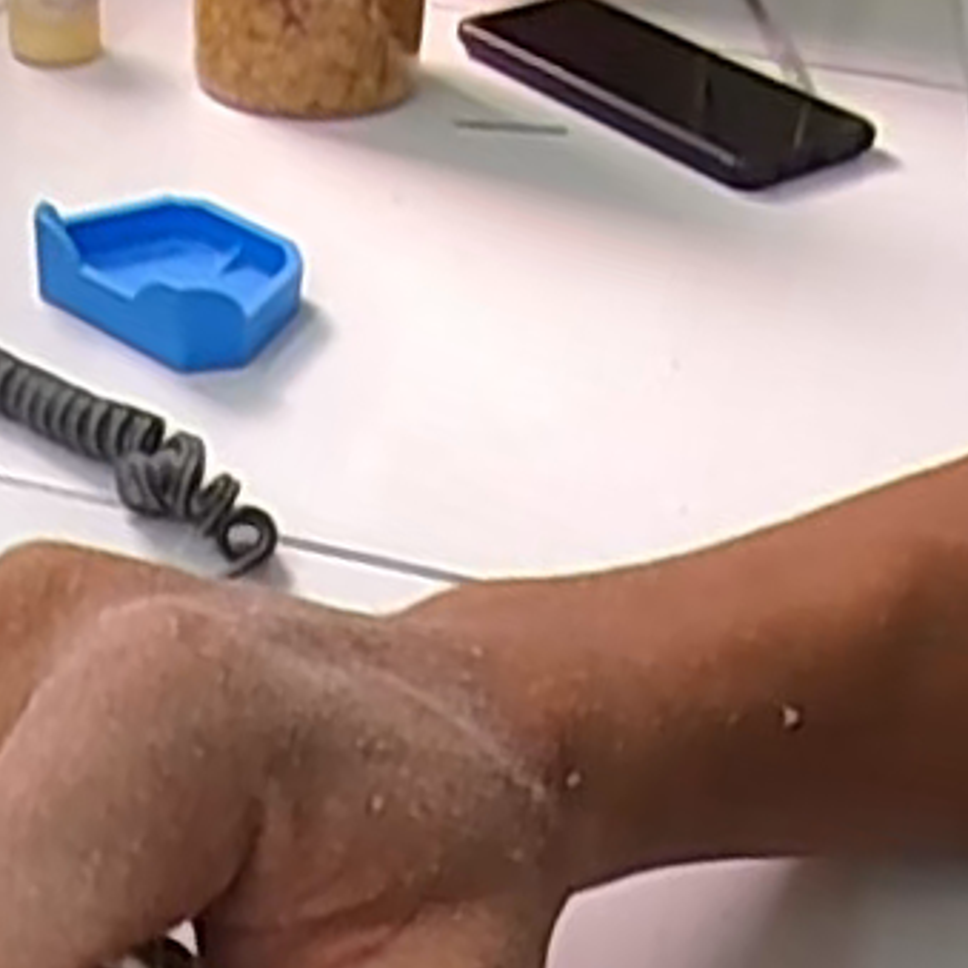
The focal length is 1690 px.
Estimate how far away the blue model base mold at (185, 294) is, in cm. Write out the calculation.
Edges: (35, 207), (284, 331)
Actual size ~ 8.4 cm
Apparent size = sqrt((284 - 35)**2 + (331 - 207)**2) = 278 px
Depth = focal length * actual size / apparent size = 1690 * 8.4 / 278 = 51.1 cm
